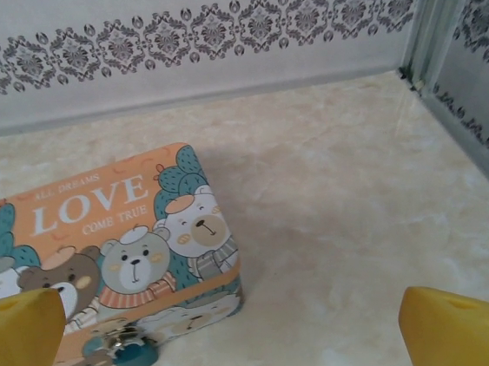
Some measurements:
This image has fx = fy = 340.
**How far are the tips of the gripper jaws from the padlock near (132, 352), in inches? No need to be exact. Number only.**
7

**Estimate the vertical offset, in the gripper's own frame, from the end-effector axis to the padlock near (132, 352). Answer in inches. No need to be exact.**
5 down

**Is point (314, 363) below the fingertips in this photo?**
yes

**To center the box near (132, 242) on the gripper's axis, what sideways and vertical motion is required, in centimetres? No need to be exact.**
6 to the left, 6 down

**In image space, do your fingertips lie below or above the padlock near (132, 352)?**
above

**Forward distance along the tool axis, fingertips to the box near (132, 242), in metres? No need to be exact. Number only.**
0.11

